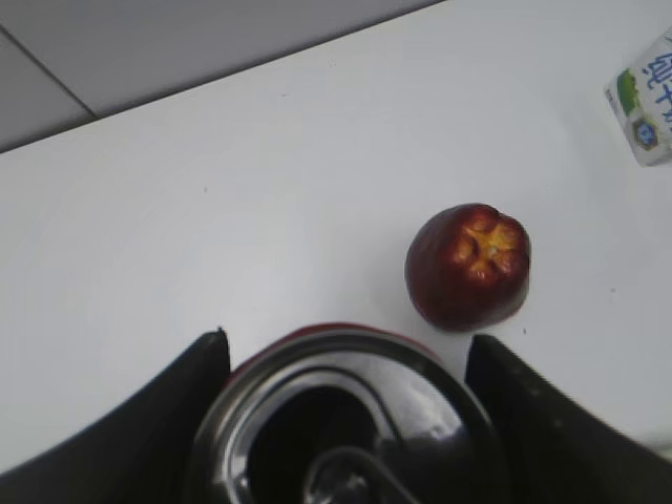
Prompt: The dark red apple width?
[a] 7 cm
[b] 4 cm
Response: [a] 7 cm

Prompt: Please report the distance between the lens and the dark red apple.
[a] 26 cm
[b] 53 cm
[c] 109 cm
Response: [a] 26 cm

